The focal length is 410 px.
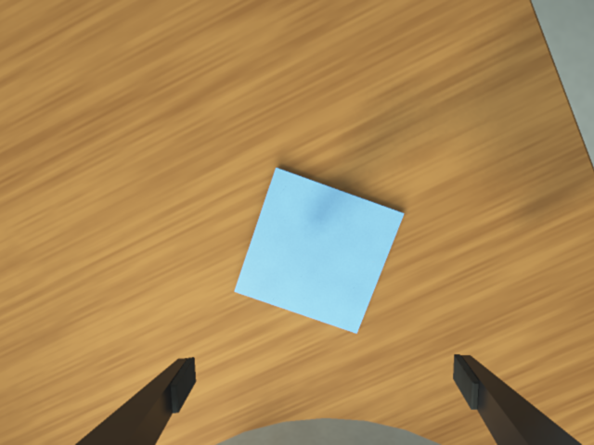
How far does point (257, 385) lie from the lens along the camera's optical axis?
0.785 ft

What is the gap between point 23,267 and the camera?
0.238m

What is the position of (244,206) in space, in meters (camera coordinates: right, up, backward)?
(-0.028, 0.009, -0.223)

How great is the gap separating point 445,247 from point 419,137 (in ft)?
0.201

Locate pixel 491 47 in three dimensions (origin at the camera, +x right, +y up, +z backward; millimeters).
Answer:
(99, 89, -200)

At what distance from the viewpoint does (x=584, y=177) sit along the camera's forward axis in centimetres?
20.6

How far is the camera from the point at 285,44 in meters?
0.207

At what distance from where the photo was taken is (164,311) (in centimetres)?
23.6

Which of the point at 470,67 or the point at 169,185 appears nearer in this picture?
the point at 470,67

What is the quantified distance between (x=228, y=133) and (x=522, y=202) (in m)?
0.161

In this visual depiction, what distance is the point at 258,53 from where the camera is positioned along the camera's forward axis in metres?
0.209

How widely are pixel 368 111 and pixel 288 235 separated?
7.8cm

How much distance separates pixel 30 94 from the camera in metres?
0.222

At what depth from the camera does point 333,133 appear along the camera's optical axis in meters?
0.213

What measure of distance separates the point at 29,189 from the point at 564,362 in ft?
1.032
